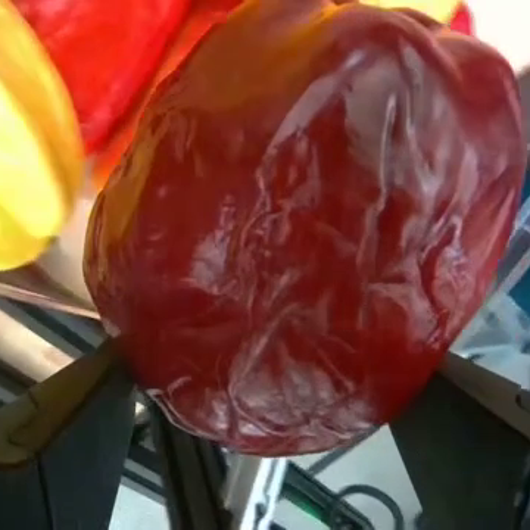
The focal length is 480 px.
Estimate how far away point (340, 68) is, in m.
0.068
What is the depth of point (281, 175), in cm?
7.2
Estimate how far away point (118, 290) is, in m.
0.087
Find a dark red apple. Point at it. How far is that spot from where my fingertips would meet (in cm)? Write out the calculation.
Where the fingertips would meet: pixel (262, 353), depth ≈ 11.0 cm
Dark red apple: pixel (305, 234), depth ≈ 7.3 cm
Ahead = object depth - fingertip depth = 7.3 - 11.0 = -3.7 cm
Right of the fingertips ≈ 0.3 cm
Down from the fingertips ≈ -2.4 cm
Total distance = sqrt(ahead^2 + right^2 + down^2) = sqrt((-3.7)^2 + 0.3^2 + (-2.4)^2) = 4.4 cm
